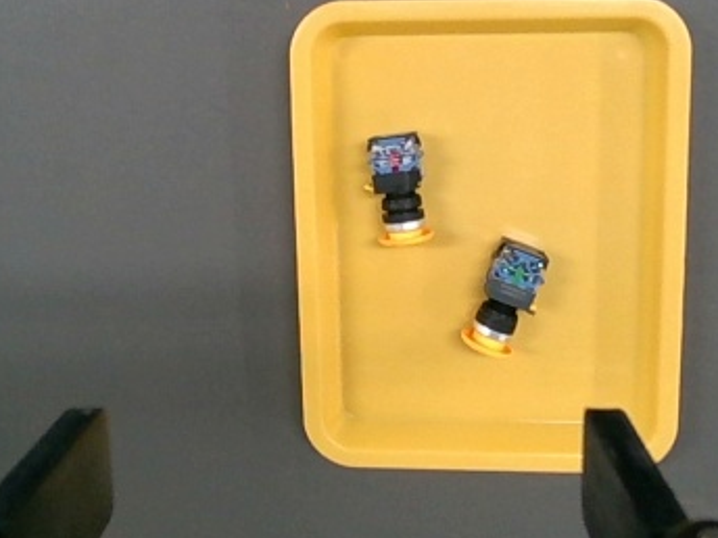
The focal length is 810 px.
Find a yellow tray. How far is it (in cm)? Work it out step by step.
Position in the image: (547, 103)
Edges: (297, 234), (683, 234)
Span in the image = 683 - 297 = 386 px
Actual span ~ 26.4 cm
Distance from the camera = focal length * actual span / span in the image = 810 * 26.4 / 386 = 55.4 cm
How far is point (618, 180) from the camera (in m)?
0.571
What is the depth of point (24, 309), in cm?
62.7
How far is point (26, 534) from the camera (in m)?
0.118
